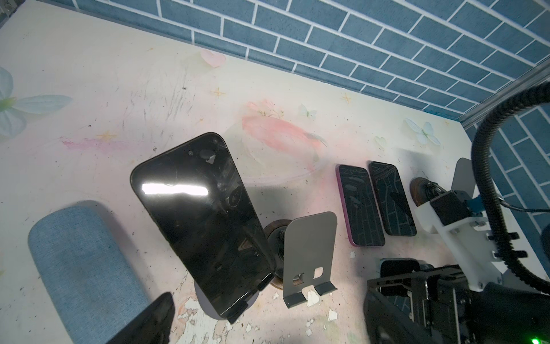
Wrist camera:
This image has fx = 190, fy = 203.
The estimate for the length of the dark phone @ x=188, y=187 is 145 millimetres.
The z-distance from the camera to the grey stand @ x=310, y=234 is 215 millimetres.
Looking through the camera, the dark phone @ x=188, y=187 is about 143 millimetres away.
